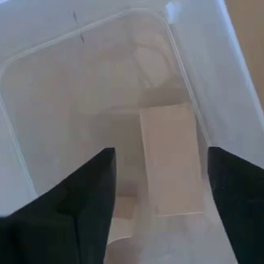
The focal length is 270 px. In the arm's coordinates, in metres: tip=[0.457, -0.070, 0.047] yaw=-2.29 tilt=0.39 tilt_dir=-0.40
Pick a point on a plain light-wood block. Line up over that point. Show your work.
Plain light-wood block: pixel (171, 162)
Going straight down, the gripper lands at: (164, 149)
Gap right in the image ≈ 0.005 m
Gap up in the image ≈ -0.007 m
Image right, in the arm's axes = (cos(yaw), sin(yaw)) = (cos(-2.29), sin(-2.29)) = (-0.659, -0.752)
Image up, in the arm's axes = (-sin(yaw), cos(yaw)) = (0.752, -0.659)
Move = gap right × image right + gap up × image up = 0.005 × (-0.659, -0.752) + (-0.007) × (0.752, -0.659) = (-0.009, 0.001) m
Goal = tip + move = (0.457, -0.070) + (-0.009, 0.001) = (0.448, -0.069) m
Distance to move = √((-0.009)² + 0.001²) = 0.009 m
Already lined up (within 0.02 m)? 0.009 < 0.02, so yes
